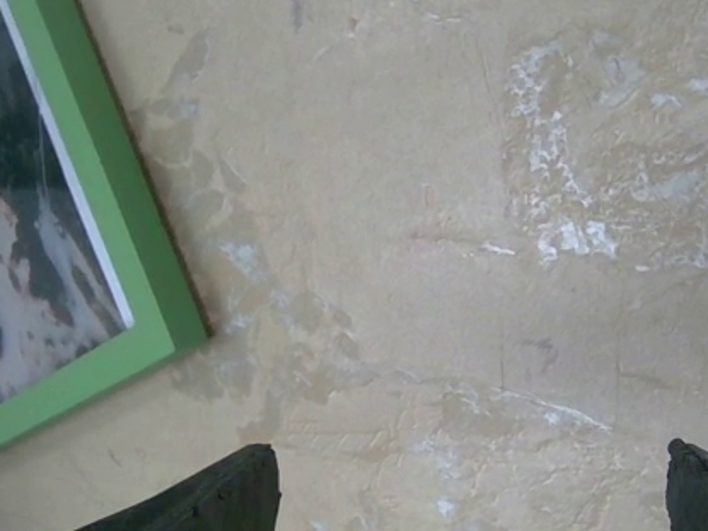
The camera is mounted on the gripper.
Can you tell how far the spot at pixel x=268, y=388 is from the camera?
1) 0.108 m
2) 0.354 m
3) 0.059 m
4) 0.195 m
2)
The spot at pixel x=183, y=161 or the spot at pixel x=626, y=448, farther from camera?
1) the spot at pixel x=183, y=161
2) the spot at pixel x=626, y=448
1)
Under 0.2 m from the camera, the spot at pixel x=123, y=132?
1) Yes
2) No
2)
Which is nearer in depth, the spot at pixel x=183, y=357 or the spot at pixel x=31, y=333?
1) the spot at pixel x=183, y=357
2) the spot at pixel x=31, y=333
1)
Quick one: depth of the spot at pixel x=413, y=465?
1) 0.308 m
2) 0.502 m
1)
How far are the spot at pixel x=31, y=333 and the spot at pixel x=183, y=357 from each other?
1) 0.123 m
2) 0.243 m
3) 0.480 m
1)
